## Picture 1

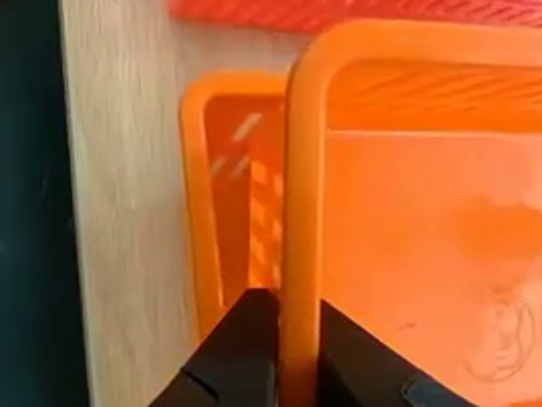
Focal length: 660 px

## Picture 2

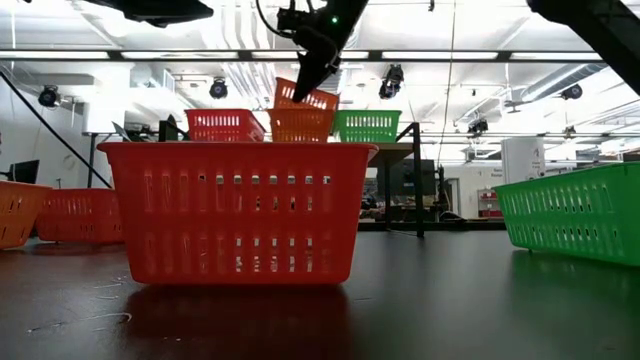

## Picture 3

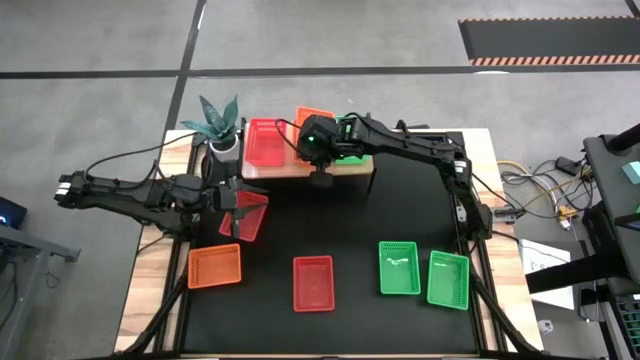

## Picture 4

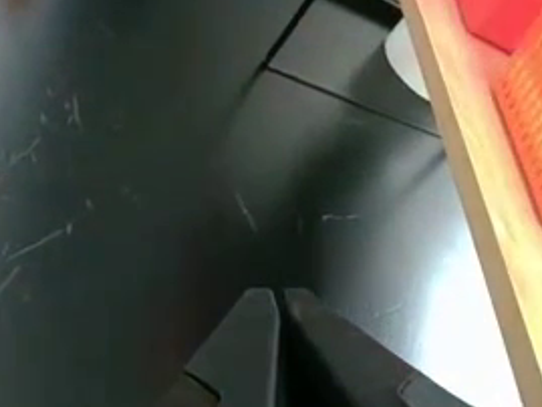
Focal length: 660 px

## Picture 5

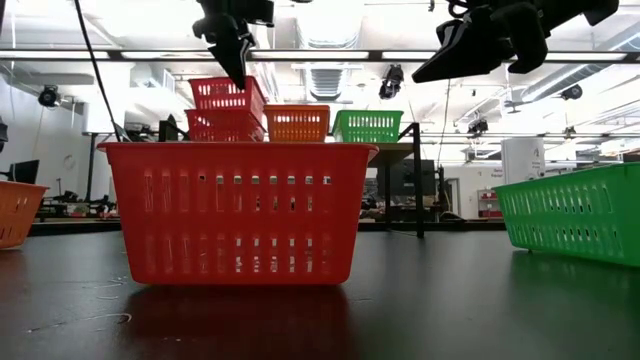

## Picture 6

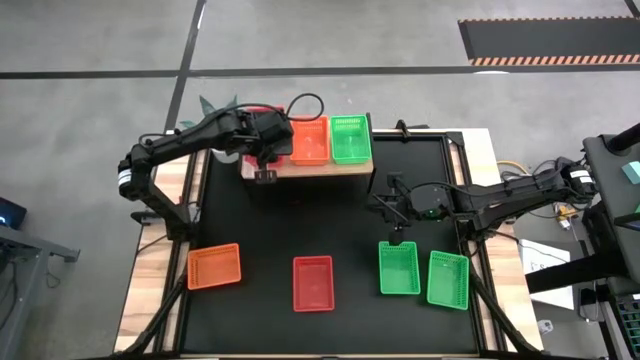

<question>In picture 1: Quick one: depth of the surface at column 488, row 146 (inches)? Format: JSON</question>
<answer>{"result_in": 7.0}</answer>
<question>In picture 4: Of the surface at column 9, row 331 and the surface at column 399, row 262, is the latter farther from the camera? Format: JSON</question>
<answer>{"result": true}</answer>
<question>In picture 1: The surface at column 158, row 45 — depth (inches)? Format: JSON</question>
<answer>{"result_in": 7.3}</answer>
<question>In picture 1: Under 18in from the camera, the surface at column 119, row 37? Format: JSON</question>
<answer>{"result": true}</answer>
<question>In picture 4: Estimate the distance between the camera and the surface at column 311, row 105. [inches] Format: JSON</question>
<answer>{"result_in": 20.0}</answer>
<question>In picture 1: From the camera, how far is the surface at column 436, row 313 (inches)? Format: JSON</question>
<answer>{"result_in": 6.8}</answer>
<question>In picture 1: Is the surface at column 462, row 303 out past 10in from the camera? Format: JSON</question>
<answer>{"result": false}</answer>
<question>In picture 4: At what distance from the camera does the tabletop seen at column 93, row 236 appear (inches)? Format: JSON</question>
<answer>{"result_in": 13.3}</answer>
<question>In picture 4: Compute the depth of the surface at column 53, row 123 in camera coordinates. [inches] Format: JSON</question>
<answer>{"result_in": 14.5}</answer>
